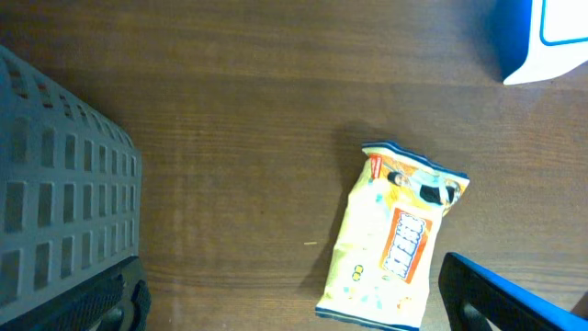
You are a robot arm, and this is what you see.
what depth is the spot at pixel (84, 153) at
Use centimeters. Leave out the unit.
22.2
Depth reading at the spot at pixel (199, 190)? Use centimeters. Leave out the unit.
37.3
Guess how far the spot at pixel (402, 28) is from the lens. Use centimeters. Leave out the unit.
41.0
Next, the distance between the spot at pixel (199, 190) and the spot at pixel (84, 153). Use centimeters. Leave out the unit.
16.1
